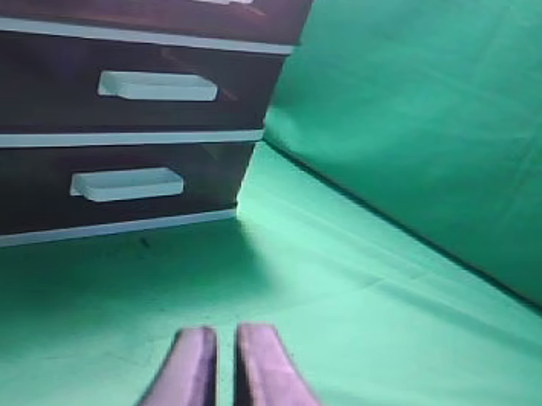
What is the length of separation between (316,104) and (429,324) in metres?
0.345

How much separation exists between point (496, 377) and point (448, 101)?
30.5 cm

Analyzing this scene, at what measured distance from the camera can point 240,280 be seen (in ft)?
2.213

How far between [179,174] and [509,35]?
36.2 cm

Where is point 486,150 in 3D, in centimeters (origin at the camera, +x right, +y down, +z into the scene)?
(22.5, -5.6, 80.9)

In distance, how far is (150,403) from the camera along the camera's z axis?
0.092m

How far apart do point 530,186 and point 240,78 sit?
0.323m

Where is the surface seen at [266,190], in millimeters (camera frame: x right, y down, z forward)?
(-5, -15, 872)

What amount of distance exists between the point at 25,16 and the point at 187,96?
15.6cm

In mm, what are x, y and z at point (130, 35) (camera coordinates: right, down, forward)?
(-109, -130, 573)

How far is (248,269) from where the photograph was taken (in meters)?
0.696

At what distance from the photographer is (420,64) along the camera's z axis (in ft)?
2.770

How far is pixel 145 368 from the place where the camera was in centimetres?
52.7

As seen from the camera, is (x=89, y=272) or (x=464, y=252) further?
(x=464, y=252)

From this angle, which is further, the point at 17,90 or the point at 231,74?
the point at 231,74

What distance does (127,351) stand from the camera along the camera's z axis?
1.757 feet

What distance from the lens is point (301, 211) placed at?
2.792 ft

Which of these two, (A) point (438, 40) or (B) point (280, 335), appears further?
(A) point (438, 40)

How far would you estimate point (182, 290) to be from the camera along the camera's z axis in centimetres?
63.0

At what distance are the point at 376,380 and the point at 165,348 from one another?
0.172m

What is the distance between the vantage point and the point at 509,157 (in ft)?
2.604

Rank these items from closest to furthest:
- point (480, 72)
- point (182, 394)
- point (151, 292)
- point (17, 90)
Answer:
point (182, 394)
point (17, 90)
point (151, 292)
point (480, 72)

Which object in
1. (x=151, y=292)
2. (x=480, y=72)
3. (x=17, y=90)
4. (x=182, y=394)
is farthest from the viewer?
(x=480, y=72)
